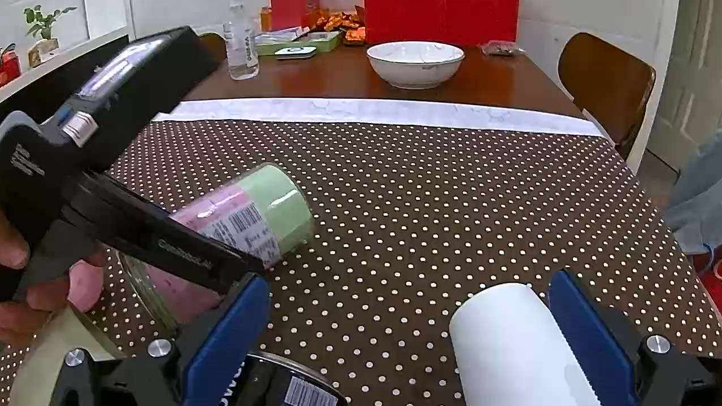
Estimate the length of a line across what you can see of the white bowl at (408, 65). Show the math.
Real size ≈ 14.6 cm
Edge pixels: (371, 65), (459, 65)
Size in pixels = 459 - 371 = 88 px
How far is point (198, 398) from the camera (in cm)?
5.9
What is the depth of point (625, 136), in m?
0.592
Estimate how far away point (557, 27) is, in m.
1.005
